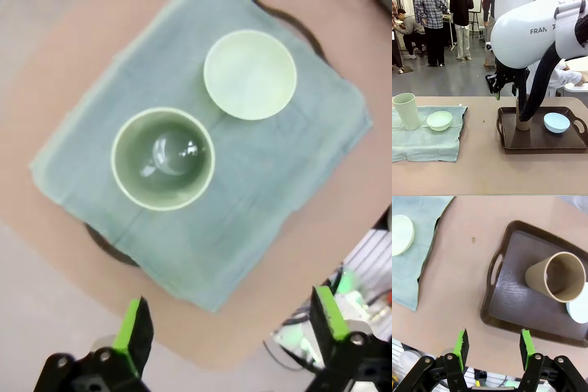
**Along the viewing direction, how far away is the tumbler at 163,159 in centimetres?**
Estimated at 40.0 cm.

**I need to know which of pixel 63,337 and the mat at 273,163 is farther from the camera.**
It would be pixel 63,337.

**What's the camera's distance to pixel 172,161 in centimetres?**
40.1 cm.

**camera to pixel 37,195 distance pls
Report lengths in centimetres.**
Roughly 41.4 cm from the viewpoint.

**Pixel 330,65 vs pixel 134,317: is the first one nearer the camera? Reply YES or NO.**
NO

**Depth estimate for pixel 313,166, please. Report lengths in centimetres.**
Depth: 38.4 cm.

